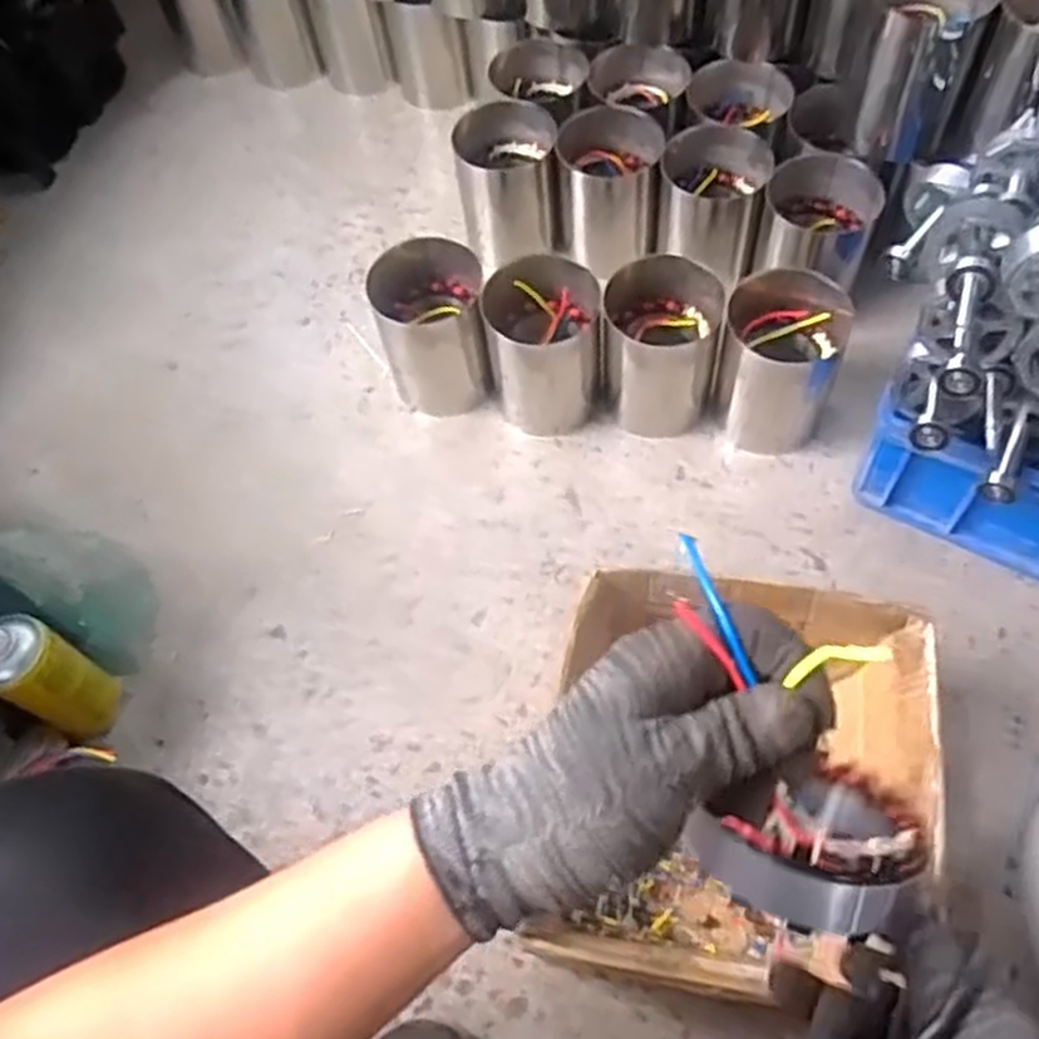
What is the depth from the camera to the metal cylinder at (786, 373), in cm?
97.8
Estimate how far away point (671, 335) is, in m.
0.945
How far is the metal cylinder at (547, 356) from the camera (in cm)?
101.5
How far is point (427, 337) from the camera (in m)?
0.988
